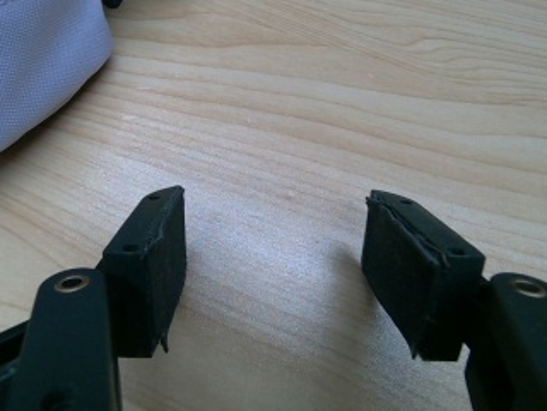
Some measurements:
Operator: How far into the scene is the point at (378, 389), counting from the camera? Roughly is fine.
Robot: Estimated at 9 cm.
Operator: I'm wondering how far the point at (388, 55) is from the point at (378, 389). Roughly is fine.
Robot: 13 cm or so.
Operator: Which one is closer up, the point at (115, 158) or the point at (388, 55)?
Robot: The point at (115, 158) is closer.
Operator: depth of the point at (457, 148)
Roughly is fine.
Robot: Maybe 14 cm.
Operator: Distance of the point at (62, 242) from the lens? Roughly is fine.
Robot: I'd estimate 10 cm.
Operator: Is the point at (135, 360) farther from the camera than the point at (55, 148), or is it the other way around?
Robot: The point at (55, 148), I'd say.
